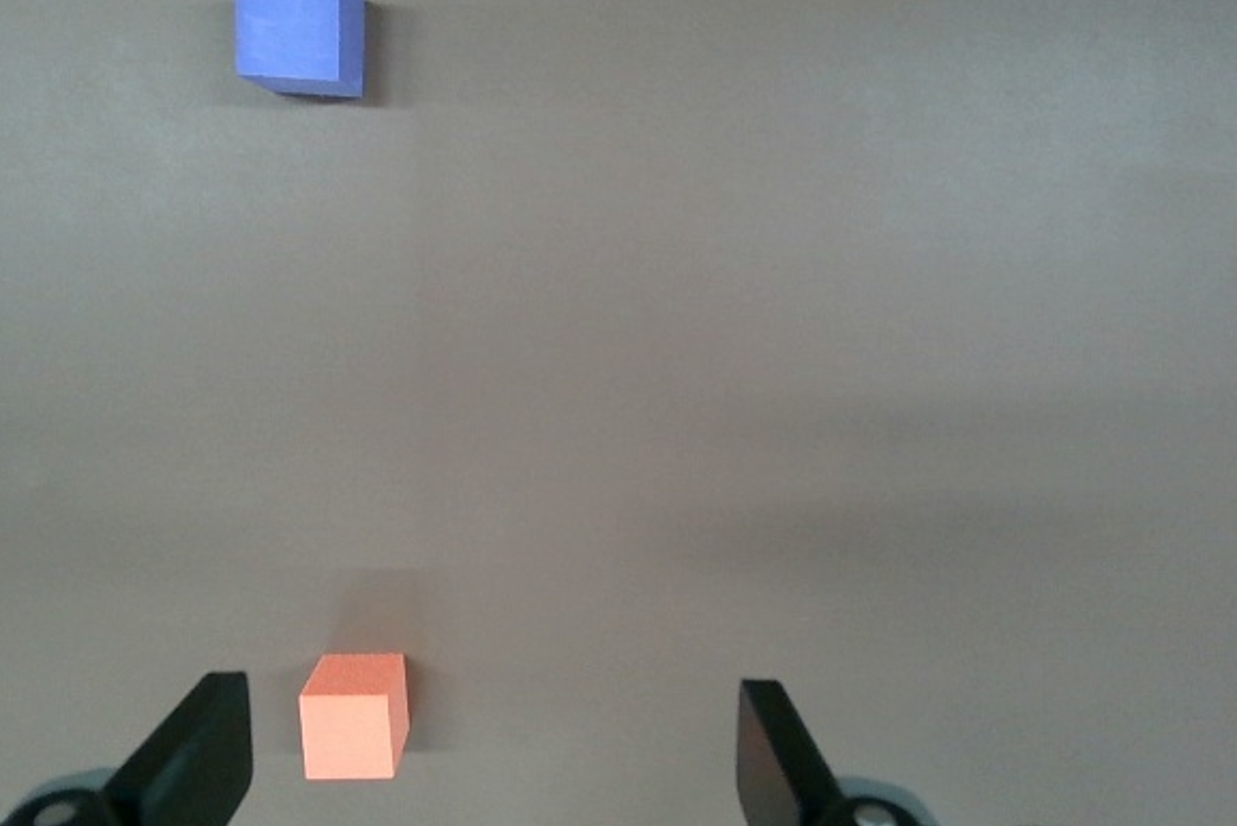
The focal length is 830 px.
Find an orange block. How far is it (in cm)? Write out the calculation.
Pixel: (354, 715)
Opposite edges: (354, 655), (354, 779)
Size in the image = 779 − 655 = 124 px
Actual size ≈ 8.2 cm
Distance from the camera = focal length × actual size / size in the image = 830 × 8.2 / 124 = 54.9 cm
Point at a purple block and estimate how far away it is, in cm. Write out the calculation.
Pixel: (299, 31)
Opposite edges: (236, 28), (365, 35)
Size in the image = √((365 − 236)² + (35 − 28)²) = 129 px
Actual size ≈ 7.6 cm
Distance from the camera = focal length × actual size / size in the image = 830 × 7.6 / 129 = 48.9 cm
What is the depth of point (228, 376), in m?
0.566
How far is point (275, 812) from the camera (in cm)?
62.9
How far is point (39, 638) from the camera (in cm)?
60.1
